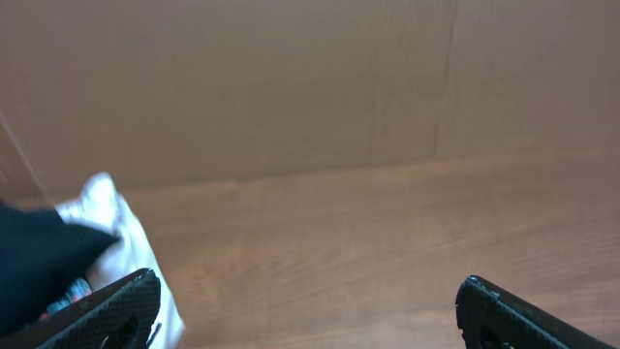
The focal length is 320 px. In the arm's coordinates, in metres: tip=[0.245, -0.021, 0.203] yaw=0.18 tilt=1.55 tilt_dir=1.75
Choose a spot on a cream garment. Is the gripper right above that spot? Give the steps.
Cream garment: pixel (100, 211)
Going straight down, the gripper lands: below the image
Offset right in the image ~ -0.252 m
Offset up in the image ~ 0.239 m
Image right, in the arm's axes = (cos(yaw), sin(yaw)) = (cos(0.18), sin(0.18)) = (0.984, 0.179)
Image up, in the arm's axes = (-sin(yaw), cos(yaw)) = (-0.179, 0.984)
Move = offset right * image right + offset up * image up = -0.252 * (0.984, 0.179) + 0.239 * (-0.179, 0.984) = (-0.291, 0.190) m
Goal = tip + move = (0.245, -0.021) + (-0.291, 0.190) = (-0.046, 0.169) m
Length of the move = sqrt((-0.291)**2 + 0.190**2) = 0.348 m
Lined up (within 0.02 m)? 0.348 >= 0.02, so no
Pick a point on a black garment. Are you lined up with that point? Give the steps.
Black garment: pixel (50, 248)
Going straight down, the gripper lands: below the image
Offset right in the image ~ -0.217 m
Offset up in the image ~ 0.131 m
Image right, in the arm's axes = (cos(yaw), sin(yaw)) = (cos(0.18), sin(0.18)) = (0.984, 0.179)
Image up, in the arm's axes = (-sin(yaw), cos(yaw)) = (-0.179, 0.984)
Move = offset right * image right + offset up * image up = -0.217 * (0.984, 0.179) + 0.131 * (-0.179, 0.984) = (-0.237, 0.090) m
Goal = tip + move = (0.245, -0.021) + (-0.237, 0.090) = (0.008, 0.069) m
Length of the move = sqrt((-0.237)**2 + 0.090**2) = 0.254 m
Lined up (within 0.02 m)? 0.254 >= 0.02, so no
